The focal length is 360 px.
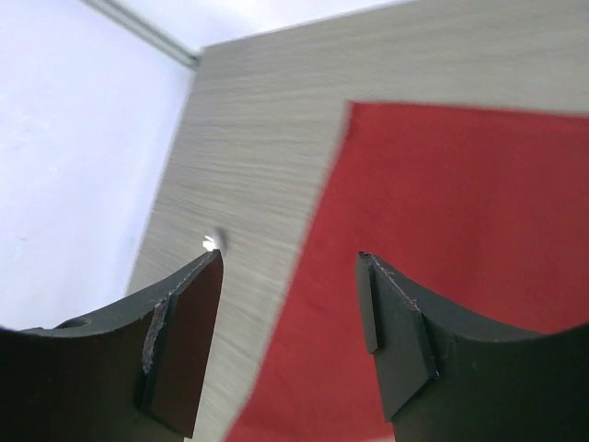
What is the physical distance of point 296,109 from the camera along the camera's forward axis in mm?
503

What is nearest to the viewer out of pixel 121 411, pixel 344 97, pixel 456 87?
pixel 121 411

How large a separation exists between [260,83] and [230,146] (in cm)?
11.0

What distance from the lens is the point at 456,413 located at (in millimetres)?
66

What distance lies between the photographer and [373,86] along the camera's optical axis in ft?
1.405

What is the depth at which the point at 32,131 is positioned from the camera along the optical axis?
0.585m

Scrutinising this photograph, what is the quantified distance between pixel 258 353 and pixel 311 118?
0.311 meters

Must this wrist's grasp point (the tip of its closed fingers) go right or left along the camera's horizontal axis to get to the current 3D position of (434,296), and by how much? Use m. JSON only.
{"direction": "right", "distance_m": 0.040}

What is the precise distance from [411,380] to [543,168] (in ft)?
0.945

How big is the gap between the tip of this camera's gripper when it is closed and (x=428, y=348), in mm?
80

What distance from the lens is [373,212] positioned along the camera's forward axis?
1.276 feet

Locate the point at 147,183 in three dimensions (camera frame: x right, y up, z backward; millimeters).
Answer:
(-300, 75, -728)

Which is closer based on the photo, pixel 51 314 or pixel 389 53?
pixel 389 53

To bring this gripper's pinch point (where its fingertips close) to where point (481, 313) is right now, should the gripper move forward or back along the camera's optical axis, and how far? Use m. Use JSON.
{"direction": "forward", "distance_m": 0.153}

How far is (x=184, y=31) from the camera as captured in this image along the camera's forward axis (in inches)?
26.29

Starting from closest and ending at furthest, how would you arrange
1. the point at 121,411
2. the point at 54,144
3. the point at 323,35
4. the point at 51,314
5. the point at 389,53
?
the point at 121,411 → the point at 389,53 → the point at 323,35 → the point at 54,144 → the point at 51,314

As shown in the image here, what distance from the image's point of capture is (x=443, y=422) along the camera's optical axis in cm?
7.2

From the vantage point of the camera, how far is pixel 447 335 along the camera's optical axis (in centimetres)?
6.7

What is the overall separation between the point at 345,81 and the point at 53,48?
1.593 feet

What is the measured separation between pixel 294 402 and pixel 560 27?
44.8cm

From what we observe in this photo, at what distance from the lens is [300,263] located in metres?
0.437

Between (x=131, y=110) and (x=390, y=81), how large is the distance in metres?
0.511

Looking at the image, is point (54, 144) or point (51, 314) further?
point (51, 314)

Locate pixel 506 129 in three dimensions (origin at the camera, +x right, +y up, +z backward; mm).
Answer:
(190, 82, -322)

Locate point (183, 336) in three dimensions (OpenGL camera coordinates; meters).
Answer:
(-0.032, -0.033, -0.101)

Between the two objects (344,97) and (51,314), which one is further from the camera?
(51,314)

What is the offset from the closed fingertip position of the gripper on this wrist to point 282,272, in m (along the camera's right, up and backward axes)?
(-0.013, -0.047, -0.305)
